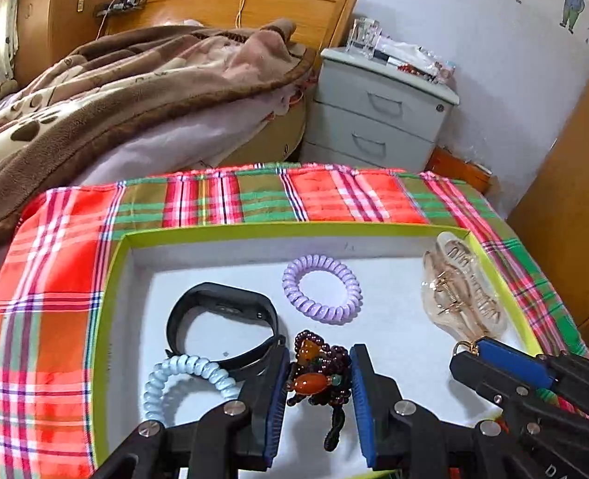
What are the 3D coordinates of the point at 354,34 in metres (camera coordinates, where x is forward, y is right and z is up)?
(0.697, 0.161, 0.637)

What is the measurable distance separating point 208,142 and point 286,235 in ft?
1.143

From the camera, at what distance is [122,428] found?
0.099 m

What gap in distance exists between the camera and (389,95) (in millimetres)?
692

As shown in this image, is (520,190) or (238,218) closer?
(238,218)

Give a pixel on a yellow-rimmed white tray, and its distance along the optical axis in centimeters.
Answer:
(111,295), 13.4 centimeters

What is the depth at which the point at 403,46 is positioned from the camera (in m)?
0.760

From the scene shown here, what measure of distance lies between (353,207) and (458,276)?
11.5cm

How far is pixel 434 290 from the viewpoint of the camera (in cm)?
18.4

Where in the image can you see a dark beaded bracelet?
(320, 378)

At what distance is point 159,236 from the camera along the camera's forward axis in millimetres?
168

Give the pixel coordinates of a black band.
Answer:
(225,318)

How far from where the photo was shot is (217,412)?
0.068 meters

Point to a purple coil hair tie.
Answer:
(322,295)

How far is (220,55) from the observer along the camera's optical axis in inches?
29.24

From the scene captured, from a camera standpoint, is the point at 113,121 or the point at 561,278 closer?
the point at 113,121

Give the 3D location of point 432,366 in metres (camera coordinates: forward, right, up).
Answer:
(0.158, 0.090, -0.081)

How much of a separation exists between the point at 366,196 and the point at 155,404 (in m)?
0.246

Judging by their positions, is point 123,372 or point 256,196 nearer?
point 123,372

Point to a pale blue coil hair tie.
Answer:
[183,383]

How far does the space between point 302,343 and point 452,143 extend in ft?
3.802

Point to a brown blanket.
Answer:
[90,95]

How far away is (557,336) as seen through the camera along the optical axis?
19.0 centimetres
